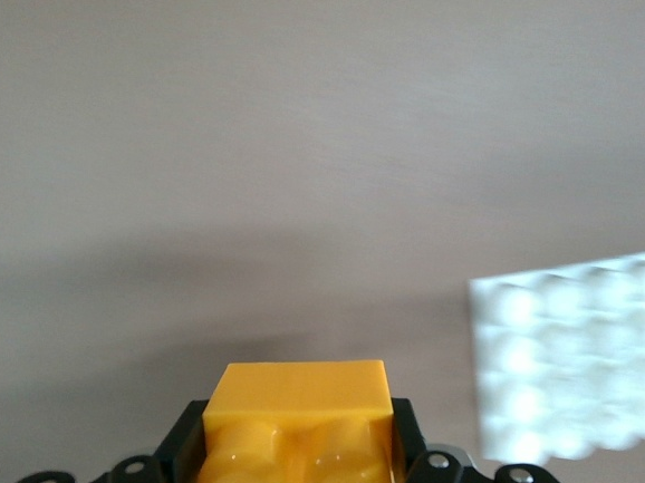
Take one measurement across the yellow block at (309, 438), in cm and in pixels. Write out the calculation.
Real span ≈ 6.0 cm
Opposite edges: (207, 438), (391, 438)
Apparent span = 391 - 207 = 184 px
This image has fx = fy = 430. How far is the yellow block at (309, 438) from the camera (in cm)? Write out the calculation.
Distance from the camera = focal length · real span / apparent span = 430 · 6.0 / 184 = 14.0 cm
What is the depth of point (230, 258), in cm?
25.9
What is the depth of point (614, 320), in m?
0.285
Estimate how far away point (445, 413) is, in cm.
29.1
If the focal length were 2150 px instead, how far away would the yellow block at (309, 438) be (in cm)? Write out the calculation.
Distance from the camera = focal length · real span / apparent span = 2150 · 6.0 / 184 = 70.1 cm
